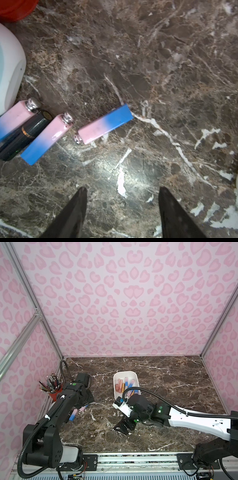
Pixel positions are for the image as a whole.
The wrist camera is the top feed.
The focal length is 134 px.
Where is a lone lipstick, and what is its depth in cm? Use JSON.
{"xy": [105, 123], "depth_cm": 16.5}
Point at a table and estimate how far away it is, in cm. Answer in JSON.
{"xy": [163, 61], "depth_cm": 17.4}
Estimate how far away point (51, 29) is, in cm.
16.2
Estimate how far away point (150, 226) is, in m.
0.216
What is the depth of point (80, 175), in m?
0.196
